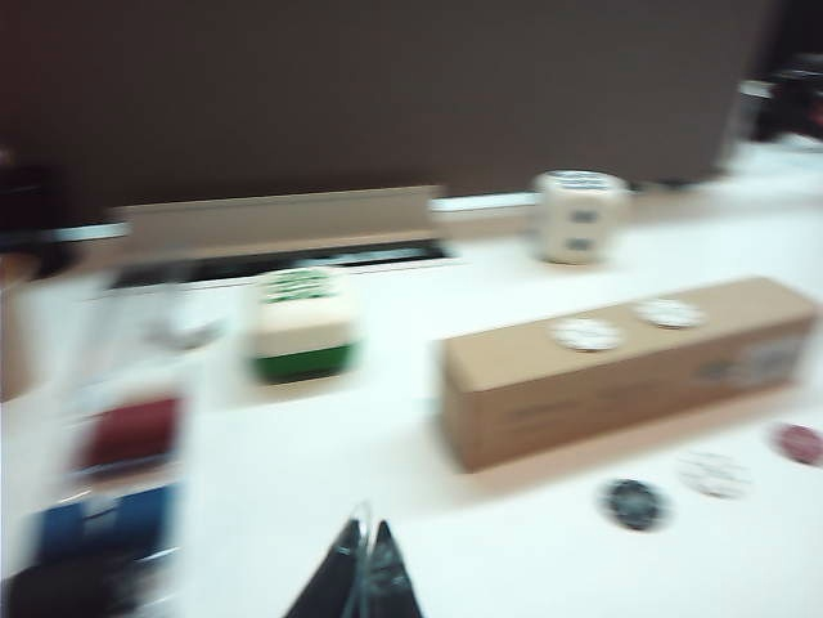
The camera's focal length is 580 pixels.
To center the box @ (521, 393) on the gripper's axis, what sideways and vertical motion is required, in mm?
right: 69 millimetres, down: 144 millimetres
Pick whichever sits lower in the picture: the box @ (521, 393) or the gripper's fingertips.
the gripper's fingertips
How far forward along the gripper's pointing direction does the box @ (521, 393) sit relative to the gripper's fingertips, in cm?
23.2 centimetres
